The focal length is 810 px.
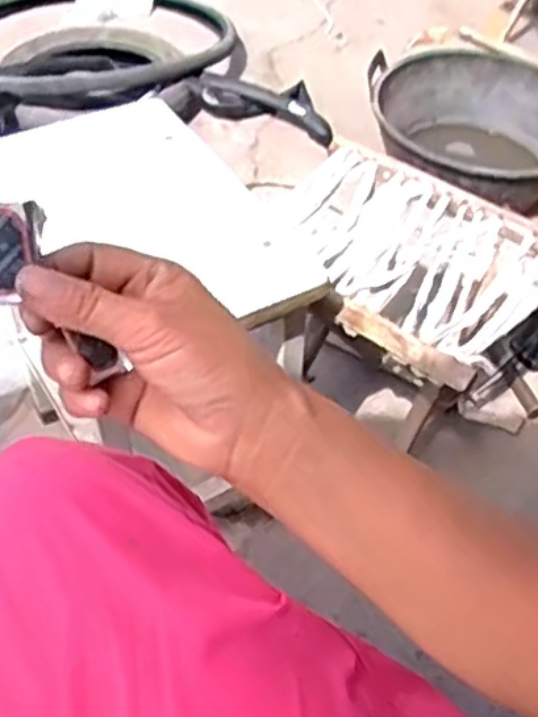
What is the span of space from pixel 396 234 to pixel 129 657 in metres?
0.570

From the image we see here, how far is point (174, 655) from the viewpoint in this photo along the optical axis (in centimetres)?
37.0

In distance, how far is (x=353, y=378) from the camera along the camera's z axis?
3.534 feet

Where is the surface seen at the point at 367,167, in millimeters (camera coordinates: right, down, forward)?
(108, -207, 904)

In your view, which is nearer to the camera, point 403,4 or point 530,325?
point 530,325

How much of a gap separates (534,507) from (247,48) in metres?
1.184

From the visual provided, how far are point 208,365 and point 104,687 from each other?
0.516ft

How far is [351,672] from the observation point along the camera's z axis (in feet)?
1.372

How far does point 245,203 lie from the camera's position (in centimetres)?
86.2

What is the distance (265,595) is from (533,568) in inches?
5.12

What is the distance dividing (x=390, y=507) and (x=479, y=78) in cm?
125.4

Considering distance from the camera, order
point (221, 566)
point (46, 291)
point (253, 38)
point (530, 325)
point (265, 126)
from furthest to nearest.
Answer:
point (253, 38) > point (265, 126) > point (530, 325) > point (221, 566) > point (46, 291)

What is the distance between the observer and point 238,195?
0.861 m

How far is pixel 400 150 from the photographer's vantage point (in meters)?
1.291

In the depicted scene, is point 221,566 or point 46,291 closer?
point 46,291

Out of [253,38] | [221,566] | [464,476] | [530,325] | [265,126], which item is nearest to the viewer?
[221,566]

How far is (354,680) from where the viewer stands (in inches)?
16.46

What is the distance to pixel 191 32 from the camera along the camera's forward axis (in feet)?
5.639

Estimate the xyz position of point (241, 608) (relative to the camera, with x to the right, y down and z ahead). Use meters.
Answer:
(-0.014, 0.122, 0.384)

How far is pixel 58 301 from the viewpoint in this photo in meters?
0.344

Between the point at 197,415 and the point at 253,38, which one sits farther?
the point at 253,38

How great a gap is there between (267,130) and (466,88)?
13.92 inches

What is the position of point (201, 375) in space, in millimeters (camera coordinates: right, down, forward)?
(-28, 8, 341)
